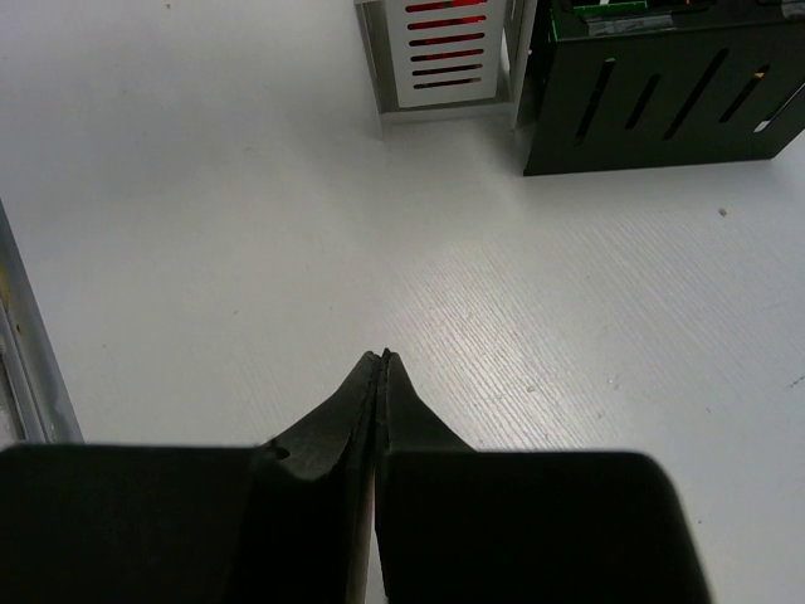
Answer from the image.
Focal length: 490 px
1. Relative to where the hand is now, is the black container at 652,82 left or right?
Right.
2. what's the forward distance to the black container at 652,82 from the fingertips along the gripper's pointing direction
20.9 cm.
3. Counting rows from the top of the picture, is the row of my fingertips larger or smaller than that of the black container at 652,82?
Larger.
